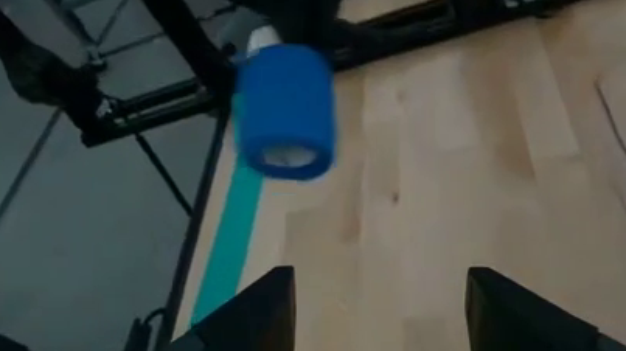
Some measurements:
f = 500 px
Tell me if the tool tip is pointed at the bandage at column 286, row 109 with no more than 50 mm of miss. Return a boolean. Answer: True
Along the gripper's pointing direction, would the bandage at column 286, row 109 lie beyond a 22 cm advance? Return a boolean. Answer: False
